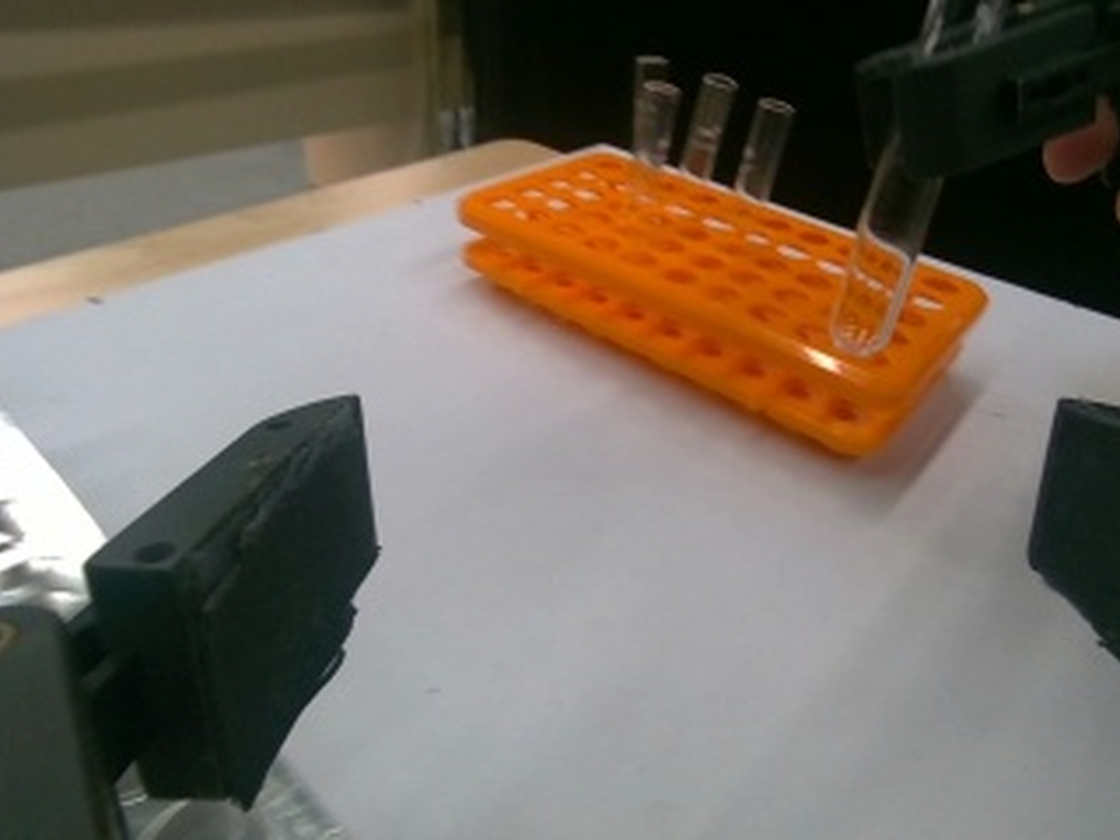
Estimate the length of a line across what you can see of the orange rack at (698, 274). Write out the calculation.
Physical size ≈ 24.5 cm
Edge pixels: (467, 196), (936, 379)
Apparent size = sqrt((936 - 467)^2 + (379 - 196)^2) = 503 px
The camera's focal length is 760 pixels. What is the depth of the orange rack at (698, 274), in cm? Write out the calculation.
Depth = focal length * physical size / apparent size = 760 * 24.5 / 503 = 37.0 cm
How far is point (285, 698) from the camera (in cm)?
7.5
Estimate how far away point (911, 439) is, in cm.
34.2
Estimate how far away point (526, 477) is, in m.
0.30
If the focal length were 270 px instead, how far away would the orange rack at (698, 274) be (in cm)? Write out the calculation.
Depth = focal length * physical size / apparent size = 270 * 24.5 / 503 = 13.2 cm
